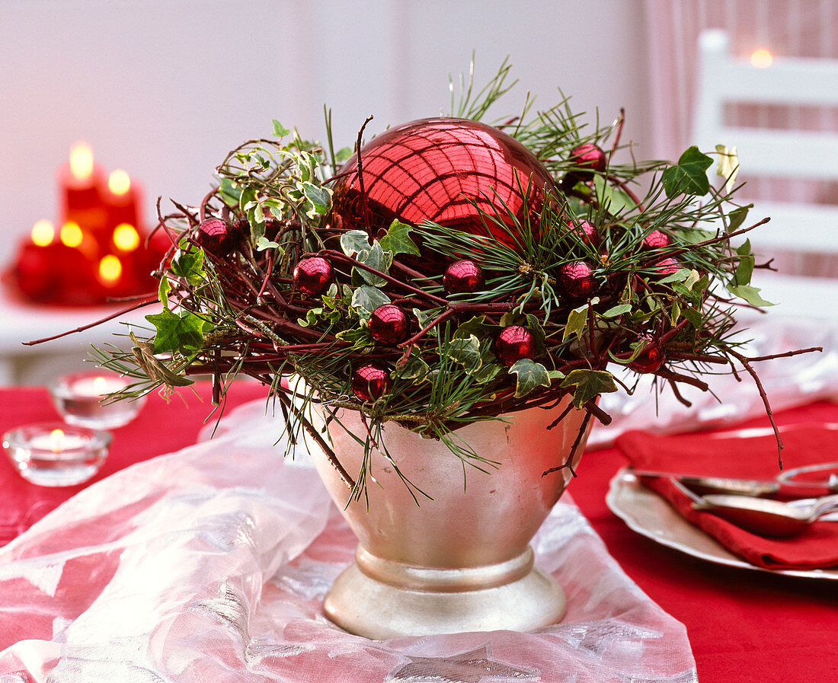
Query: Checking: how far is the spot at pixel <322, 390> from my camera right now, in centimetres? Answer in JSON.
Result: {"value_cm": 63.1}
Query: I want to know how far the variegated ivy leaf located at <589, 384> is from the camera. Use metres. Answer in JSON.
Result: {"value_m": 0.613}
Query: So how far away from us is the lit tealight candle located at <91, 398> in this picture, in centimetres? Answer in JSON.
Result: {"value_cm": 102.2}
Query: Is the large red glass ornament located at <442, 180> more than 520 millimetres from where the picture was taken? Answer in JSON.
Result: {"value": true}
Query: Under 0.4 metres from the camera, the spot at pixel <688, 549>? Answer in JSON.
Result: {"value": false}
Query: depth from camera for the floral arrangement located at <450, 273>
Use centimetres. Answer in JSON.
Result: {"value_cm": 63.0}
